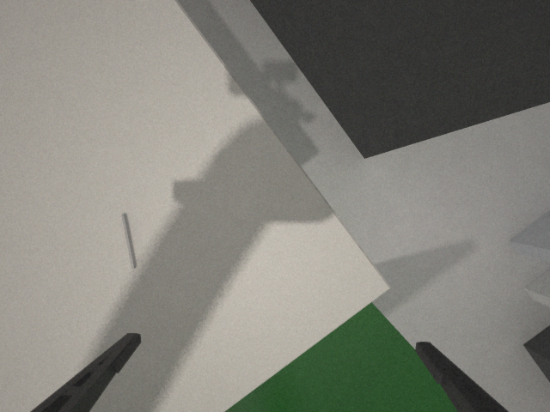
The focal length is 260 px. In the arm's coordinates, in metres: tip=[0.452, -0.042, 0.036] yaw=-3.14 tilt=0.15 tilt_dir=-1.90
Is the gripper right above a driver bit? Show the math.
Driver bit: pixel (128, 241)
Going straight down, the gripper lands at: (271, 258)
Error right in the picture ≈ -0.119 m
Error up in the picture ≈ 0.014 m
Picture right, in the arm's axes = (cos(yaw), sin(yaw)) = (cos(-3.14), sin(-3.14)) = (-1.000, -0.002)
Picture up, in the arm's axes = (-sin(yaw), cos(yaw)) = (0.002, -1.000)
Move = error right * picture right + error up * picture up = -0.119 * (-1.000, -0.002) + 0.014 * (0.002, -1.000) = (0.119, -0.014) m
Target = tip + move = (0.452, -0.042) + (0.119, -0.014) = (0.571, -0.056) m
Distance to move = sqrt(0.119^2 + (-0.014)^2) = 0.120 m
Lined up (within 0.02 m)? 0.120 >= 0.02, so no
